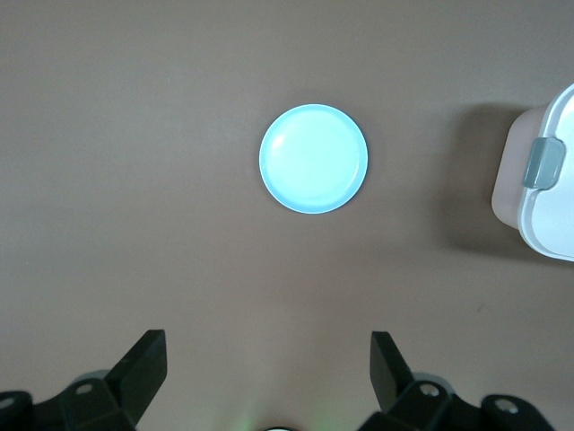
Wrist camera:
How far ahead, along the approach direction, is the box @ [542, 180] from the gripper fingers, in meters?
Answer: 0.287 m.
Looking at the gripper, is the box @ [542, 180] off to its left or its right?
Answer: Right.
